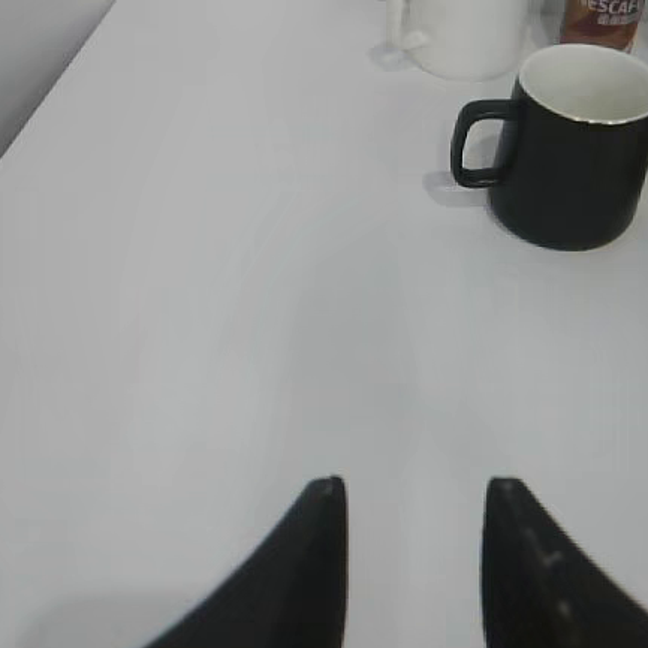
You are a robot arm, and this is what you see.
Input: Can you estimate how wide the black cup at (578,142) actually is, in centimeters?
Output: 10.6 cm.
